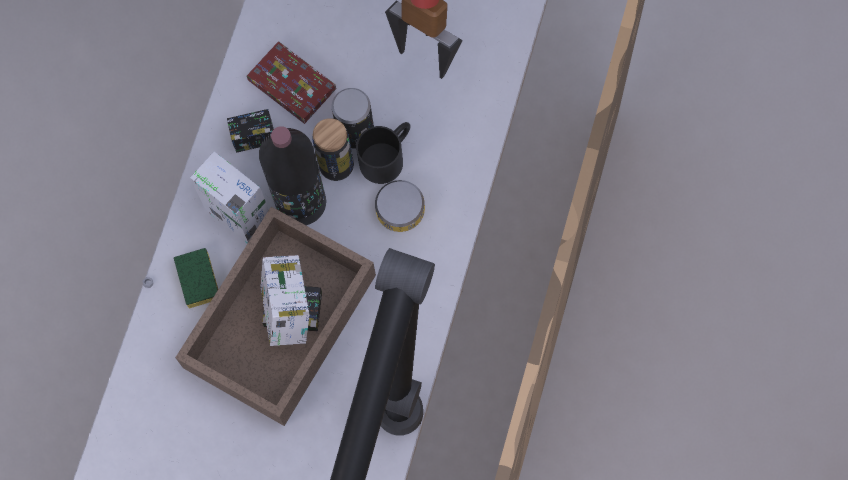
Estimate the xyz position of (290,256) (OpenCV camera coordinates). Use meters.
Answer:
(-0.221, 0.027, 2.607)

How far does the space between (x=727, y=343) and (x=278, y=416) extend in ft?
4.118

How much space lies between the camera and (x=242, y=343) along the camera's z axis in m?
2.654

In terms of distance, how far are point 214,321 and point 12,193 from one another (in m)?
1.135

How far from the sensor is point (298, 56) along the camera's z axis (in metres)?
2.795

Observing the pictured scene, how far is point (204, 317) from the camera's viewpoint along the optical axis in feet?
8.513

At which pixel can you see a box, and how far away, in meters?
(284, 300), 2.546 meters

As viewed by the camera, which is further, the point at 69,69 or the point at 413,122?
the point at 69,69

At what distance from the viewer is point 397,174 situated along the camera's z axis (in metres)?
2.732

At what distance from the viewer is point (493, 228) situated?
3.516 m

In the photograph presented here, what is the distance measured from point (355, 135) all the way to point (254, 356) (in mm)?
414

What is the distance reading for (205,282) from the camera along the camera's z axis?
2663 mm

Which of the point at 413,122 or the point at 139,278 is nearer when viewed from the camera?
the point at 413,122

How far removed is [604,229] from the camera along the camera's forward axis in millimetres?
3508

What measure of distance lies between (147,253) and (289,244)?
2.956 ft

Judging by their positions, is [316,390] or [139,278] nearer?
[316,390]

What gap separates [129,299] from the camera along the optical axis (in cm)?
348.7

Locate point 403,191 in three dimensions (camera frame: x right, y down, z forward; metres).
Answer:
(-0.035, -0.083, 2.696)

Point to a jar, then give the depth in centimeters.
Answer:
[333,149], 260.3 centimeters
